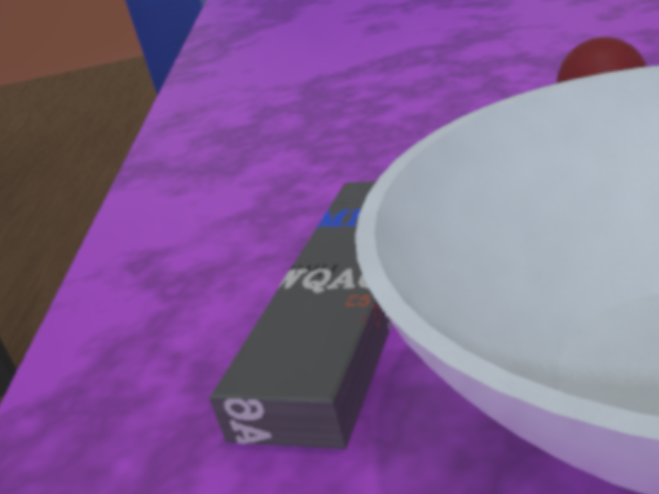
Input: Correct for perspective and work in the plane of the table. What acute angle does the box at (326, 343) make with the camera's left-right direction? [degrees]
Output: 72
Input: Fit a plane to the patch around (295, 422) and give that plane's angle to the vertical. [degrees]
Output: 0
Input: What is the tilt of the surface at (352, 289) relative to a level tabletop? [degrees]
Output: 0
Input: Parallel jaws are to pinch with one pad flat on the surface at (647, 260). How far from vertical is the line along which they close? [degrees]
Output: 48
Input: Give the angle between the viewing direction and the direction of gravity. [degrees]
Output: 61
